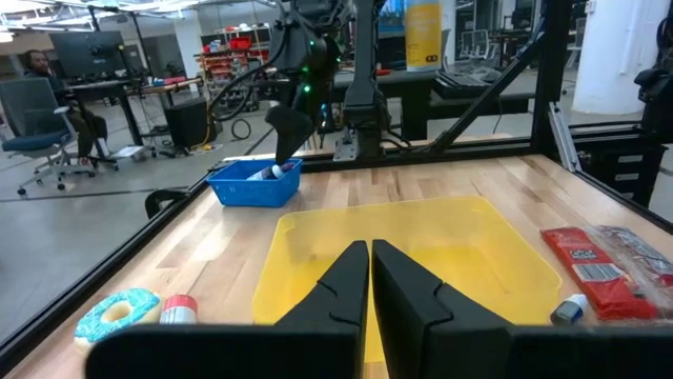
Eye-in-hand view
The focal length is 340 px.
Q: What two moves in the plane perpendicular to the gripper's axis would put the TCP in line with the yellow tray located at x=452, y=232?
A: right: 14.5 cm, then down: 15.6 cm
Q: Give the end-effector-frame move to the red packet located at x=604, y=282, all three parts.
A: right: 24.9 cm, then down: 14.1 cm, then forward: 18.5 cm
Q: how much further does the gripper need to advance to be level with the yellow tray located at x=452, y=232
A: 32.6 cm
